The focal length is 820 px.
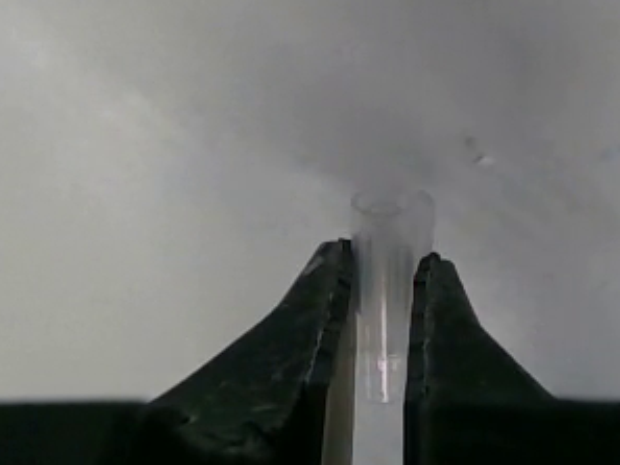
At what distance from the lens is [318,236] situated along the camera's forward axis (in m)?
0.175

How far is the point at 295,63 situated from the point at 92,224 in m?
0.054

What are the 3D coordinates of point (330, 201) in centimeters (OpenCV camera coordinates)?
(0.5, -0.7, 17.1)

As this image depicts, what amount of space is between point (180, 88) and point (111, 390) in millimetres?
75

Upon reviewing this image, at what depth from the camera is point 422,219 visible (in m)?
0.170

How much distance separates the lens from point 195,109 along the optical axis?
0.163 metres

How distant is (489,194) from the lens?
6.63 inches

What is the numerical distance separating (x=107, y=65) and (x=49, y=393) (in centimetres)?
7.9

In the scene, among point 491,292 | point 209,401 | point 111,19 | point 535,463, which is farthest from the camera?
point 491,292

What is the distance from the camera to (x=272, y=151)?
0.166 metres

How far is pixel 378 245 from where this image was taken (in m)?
0.170

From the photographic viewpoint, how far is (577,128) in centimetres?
16.1

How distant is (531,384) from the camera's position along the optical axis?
87mm

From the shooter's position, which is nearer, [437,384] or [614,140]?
[437,384]

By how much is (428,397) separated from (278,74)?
0.302 ft

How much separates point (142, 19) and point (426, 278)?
73mm

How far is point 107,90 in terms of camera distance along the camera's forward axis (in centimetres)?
16.2

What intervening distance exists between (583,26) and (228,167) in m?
0.076

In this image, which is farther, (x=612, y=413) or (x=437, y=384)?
(x=437, y=384)

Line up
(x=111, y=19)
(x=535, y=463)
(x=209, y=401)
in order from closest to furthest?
(x=535, y=463) < (x=209, y=401) < (x=111, y=19)

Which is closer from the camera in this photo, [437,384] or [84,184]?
[437,384]

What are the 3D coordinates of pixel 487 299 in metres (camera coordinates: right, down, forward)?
(0.040, 0.015, 0.180)

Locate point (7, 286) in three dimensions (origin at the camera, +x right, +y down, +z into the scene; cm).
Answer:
(-6.3, 1.1, 18.4)
